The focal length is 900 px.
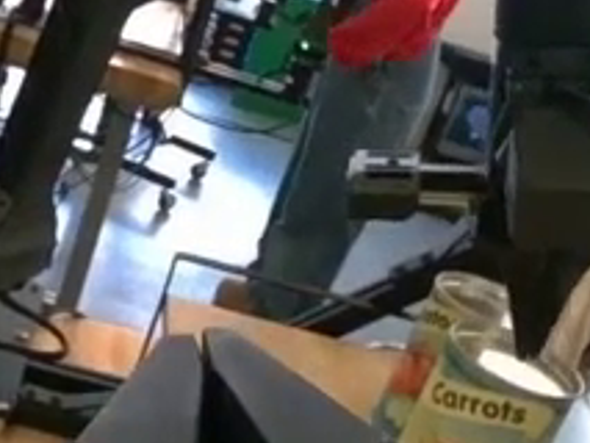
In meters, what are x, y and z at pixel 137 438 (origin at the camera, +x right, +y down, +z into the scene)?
(-0.013, 0.018, 0.075)

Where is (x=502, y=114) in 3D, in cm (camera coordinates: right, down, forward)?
(8.6, -4.6, 41.3)

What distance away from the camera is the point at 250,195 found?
3932mm

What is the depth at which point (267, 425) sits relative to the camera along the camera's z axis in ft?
0.263

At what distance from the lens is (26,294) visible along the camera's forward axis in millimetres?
789

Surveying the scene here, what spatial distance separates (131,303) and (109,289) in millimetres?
82

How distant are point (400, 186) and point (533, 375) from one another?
118 mm

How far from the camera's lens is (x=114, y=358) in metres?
0.788

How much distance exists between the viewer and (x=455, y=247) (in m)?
0.658

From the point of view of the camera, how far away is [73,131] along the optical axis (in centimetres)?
59.6

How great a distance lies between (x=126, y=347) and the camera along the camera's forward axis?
2.665 ft

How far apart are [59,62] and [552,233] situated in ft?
1.058

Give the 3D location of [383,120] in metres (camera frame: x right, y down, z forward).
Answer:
(0.182, -0.222, 2.049)

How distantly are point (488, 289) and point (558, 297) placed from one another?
101mm

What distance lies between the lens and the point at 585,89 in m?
0.399

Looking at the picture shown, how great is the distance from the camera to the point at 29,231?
24.56 inches
